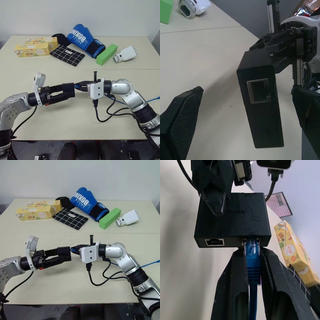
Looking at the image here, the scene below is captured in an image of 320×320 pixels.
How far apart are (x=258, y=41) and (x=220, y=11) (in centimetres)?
60.3

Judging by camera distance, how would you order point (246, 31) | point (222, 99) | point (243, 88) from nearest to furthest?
point (243, 88), point (222, 99), point (246, 31)

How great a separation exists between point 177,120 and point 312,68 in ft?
0.971

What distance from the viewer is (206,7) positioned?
448 mm

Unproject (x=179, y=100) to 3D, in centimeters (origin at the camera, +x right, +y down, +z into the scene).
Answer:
(-3.3, 1.1, 7.1)

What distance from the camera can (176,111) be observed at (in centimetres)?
6.3

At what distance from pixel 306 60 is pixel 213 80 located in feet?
0.584

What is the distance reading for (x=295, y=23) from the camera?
167mm

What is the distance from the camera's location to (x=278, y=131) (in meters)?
0.094

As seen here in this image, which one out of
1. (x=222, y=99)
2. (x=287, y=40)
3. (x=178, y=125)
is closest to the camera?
(x=178, y=125)

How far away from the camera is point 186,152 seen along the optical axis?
0.228ft

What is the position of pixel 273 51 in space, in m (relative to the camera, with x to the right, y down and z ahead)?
(0.028, -0.024, 0.109)

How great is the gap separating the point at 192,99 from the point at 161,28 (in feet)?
0.997

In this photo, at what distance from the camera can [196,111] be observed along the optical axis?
88 mm

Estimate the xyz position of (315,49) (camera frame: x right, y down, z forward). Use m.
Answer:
(0.089, -0.036, 0.156)

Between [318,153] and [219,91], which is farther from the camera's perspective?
[219,91]

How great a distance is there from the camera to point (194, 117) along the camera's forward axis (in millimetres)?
83

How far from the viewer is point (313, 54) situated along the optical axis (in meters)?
0.150

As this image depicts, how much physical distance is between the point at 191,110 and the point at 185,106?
0.010 meters

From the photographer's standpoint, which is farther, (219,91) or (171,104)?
(219,91)

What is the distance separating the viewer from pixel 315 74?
0.957ft

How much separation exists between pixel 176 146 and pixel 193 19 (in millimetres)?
450

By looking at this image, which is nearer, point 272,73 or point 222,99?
point 272,73
